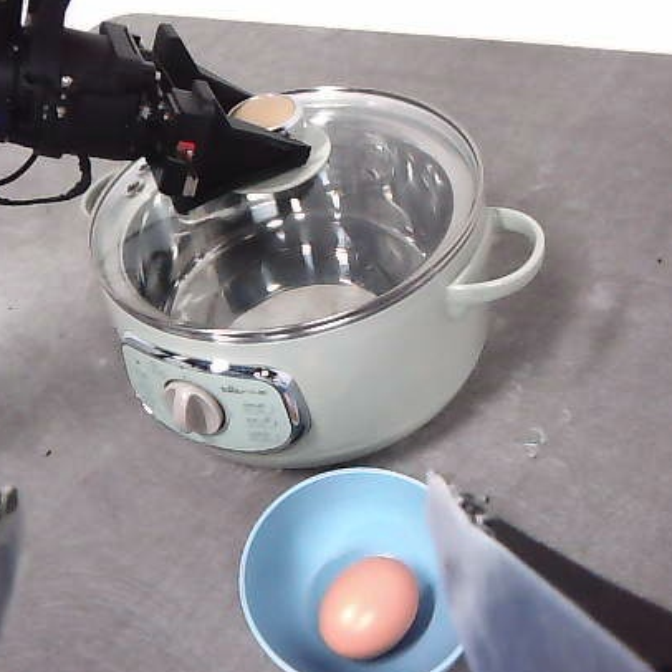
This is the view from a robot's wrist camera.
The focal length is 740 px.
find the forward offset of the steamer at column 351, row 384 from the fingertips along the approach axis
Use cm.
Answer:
Approximately 25.2 cm.
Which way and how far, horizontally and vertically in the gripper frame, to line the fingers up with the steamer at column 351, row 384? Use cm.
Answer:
Right by 6.5 cm; down by 8.3 cm.
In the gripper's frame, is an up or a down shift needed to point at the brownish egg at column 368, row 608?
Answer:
Down.
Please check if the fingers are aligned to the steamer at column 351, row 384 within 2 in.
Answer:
Nope.
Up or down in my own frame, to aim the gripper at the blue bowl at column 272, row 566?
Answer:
Down.
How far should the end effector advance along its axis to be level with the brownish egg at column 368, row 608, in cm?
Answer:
Approximately 18.7 cm.
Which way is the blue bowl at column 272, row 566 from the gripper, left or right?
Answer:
Right.
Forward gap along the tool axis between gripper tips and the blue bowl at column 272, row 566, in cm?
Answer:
Approximately 21.7 cm.
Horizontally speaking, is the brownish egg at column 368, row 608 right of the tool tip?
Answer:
Yep.
